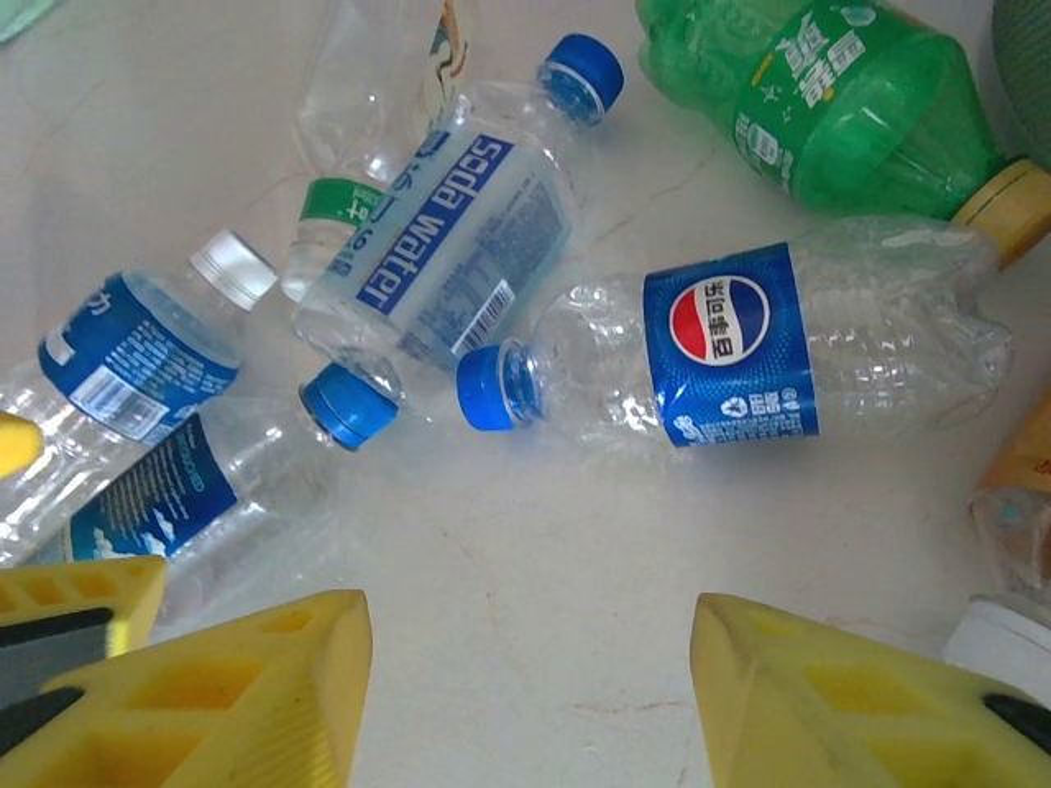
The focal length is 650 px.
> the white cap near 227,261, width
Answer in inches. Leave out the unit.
0.8
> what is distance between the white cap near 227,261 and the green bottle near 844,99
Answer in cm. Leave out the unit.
23.1
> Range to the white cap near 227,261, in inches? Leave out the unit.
10.4
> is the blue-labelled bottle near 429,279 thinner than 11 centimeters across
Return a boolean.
true
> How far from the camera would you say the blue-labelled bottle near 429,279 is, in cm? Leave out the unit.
21.3
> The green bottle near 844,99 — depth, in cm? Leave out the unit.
19.0
